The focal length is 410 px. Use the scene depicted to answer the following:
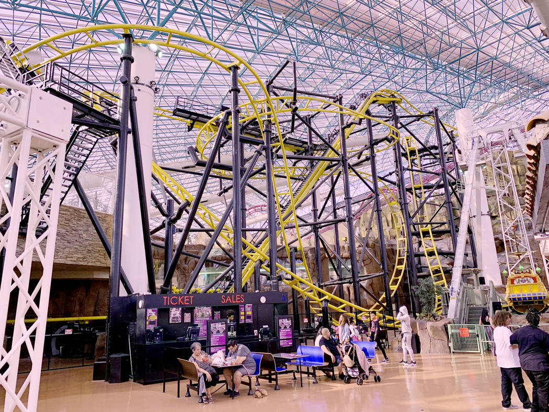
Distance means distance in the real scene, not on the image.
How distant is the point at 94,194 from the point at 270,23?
16117 millimetres

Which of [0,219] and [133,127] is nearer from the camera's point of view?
[0,219]

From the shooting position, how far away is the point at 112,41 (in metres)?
11.1

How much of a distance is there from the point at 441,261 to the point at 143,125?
24431 mm

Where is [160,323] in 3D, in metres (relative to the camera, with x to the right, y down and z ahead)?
(-2.73, 2.81, 9.70)

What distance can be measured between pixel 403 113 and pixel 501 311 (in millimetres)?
46707

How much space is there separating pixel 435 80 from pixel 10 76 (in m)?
35.0

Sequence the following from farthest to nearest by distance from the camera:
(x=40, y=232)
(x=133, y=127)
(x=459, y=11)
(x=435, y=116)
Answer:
(x=459, y=11)
(x=435, y=116)
(x=40, y=232)
(x=133, y=127)

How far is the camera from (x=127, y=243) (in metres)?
13.3

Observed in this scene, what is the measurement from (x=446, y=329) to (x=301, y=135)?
14.0m

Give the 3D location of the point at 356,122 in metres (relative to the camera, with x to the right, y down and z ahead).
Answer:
(4.04, -4.11, 19.89)

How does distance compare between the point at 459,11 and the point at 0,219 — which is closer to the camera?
the point at 0,219

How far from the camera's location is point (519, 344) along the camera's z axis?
5.60 metres

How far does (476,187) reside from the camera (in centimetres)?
2195

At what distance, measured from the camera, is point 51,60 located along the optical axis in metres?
10.5

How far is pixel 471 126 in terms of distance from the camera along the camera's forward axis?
2608 centimetres

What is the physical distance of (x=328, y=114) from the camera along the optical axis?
39.3 metres

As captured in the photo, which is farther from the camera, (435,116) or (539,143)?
(435,116)

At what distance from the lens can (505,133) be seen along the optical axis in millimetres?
19062

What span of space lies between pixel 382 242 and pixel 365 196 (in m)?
24.1

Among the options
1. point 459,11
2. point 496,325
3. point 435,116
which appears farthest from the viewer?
point 459,11

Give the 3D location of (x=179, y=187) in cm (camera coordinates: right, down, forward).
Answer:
(-410, -78, 1745)

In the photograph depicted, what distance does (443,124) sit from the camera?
83.0 ft
